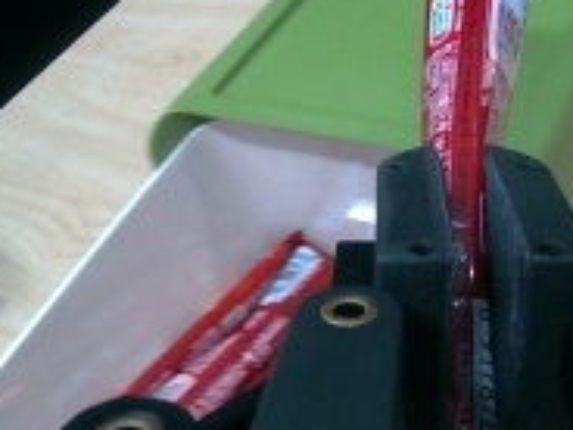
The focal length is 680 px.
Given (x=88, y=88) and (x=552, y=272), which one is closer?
(x=552, y=272)

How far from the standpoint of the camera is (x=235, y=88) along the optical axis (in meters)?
0.250

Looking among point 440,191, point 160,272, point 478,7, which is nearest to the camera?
point 440,191

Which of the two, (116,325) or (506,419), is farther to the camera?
(116,325)

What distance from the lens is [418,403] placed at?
0.263 feet

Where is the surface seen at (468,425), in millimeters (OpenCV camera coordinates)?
(24, 27, 86)

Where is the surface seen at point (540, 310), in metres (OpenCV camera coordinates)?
(0.029, 0.011, 0.074)

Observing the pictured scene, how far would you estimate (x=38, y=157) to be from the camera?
20.66 inches

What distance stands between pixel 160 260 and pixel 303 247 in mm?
65

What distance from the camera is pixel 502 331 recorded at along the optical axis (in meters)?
0.081

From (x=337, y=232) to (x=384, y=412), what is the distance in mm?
216

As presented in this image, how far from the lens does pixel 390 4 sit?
0.819ft

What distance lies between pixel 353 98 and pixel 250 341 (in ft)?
0.330

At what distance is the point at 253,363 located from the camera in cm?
25.4

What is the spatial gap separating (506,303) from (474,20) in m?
0.053

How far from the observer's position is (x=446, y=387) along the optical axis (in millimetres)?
79

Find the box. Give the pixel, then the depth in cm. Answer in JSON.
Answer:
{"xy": [116, 272], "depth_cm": 24.6}

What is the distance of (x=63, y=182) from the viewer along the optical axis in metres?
0.491
